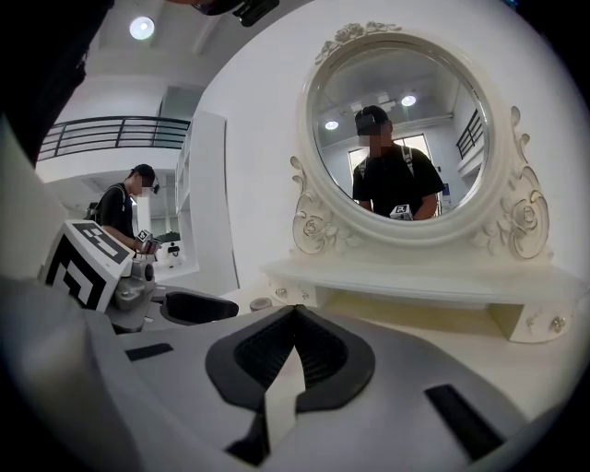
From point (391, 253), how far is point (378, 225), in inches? 2.6 in
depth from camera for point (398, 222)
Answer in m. 0.240 m
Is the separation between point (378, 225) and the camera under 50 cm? yes
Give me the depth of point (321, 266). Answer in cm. 35.2 cm
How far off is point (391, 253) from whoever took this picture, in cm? 26.2 cm
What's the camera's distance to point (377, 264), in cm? 28.4 cm
